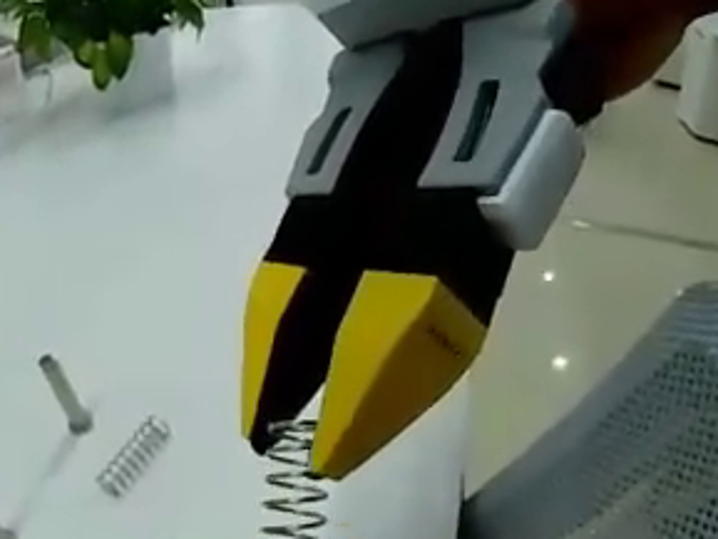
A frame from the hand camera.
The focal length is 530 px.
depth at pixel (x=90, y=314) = 368 mm
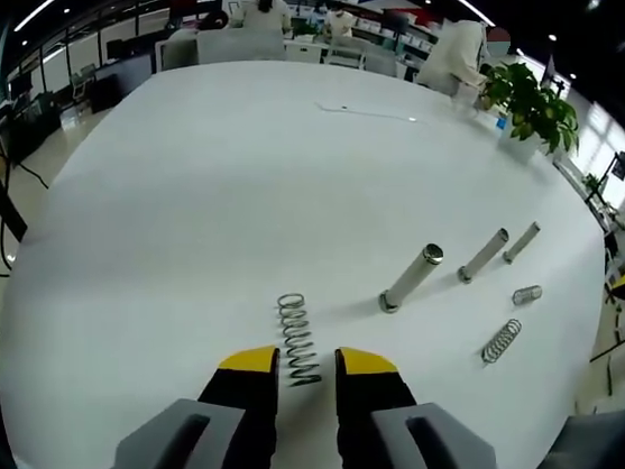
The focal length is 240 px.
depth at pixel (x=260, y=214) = 189 mm
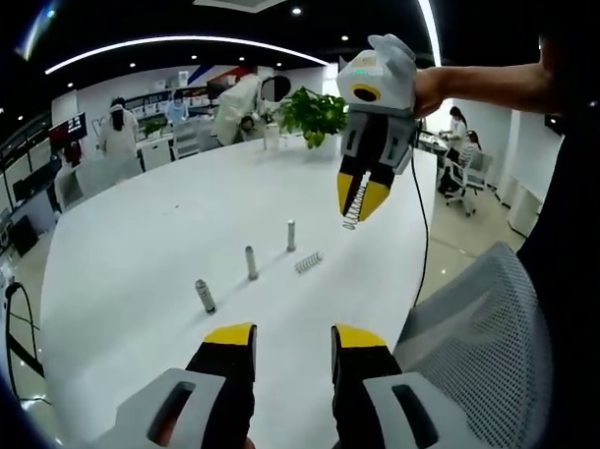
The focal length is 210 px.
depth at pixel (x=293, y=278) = 316 mm
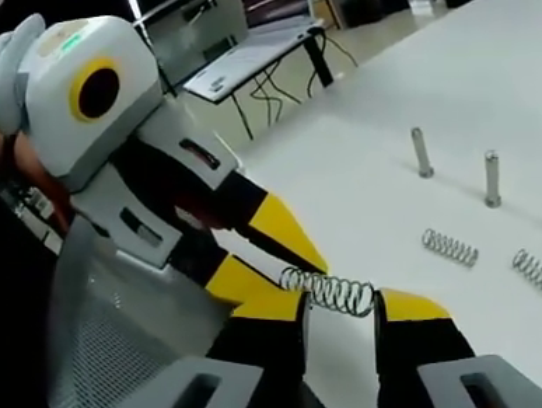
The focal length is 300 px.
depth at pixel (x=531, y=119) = 246 mm
